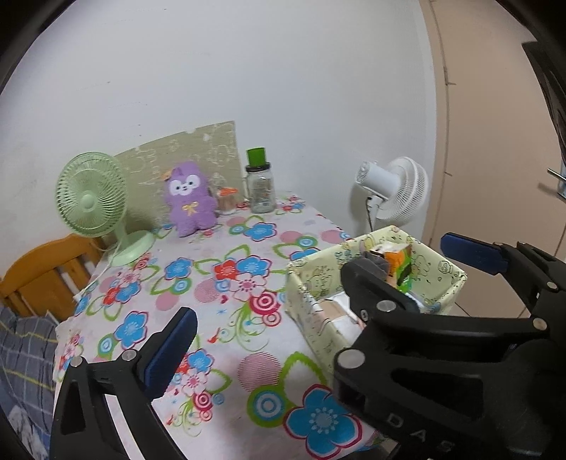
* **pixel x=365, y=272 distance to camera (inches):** 3.8
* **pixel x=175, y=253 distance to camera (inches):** 19.7
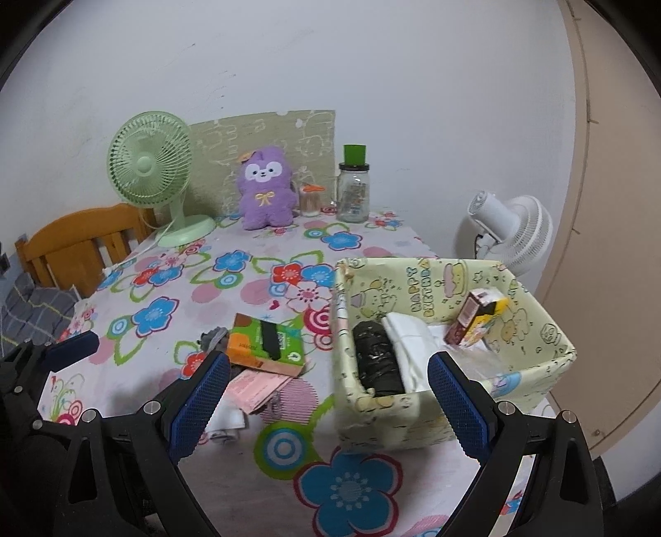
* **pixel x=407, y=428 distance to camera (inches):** 5.1
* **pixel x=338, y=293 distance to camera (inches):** 7.8
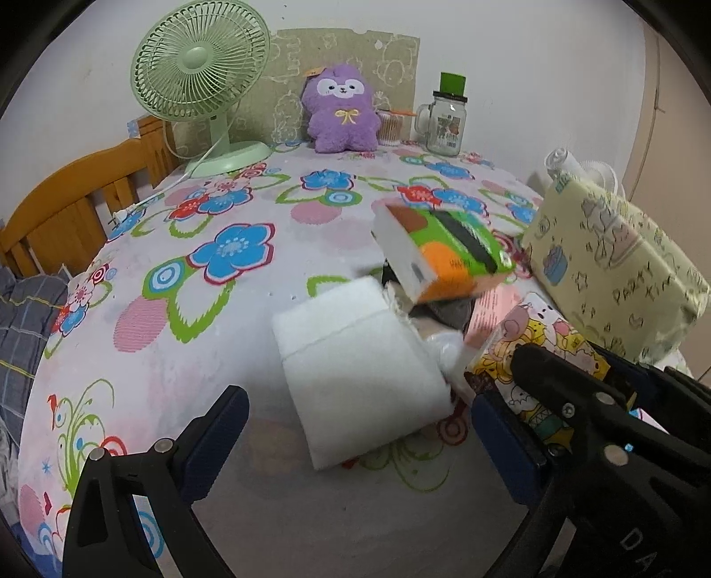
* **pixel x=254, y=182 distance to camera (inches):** 13.2
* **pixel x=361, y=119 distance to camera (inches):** 16.1
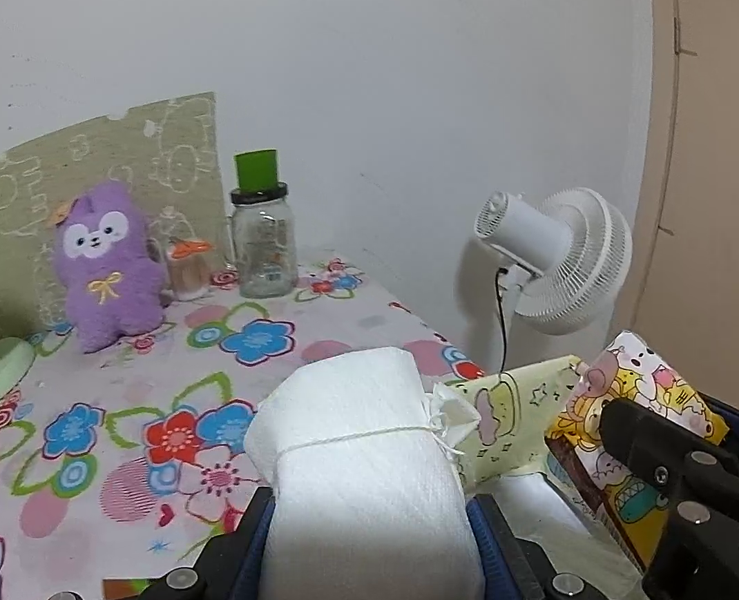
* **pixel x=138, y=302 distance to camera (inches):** 18.2
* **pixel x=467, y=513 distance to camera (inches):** 3.9
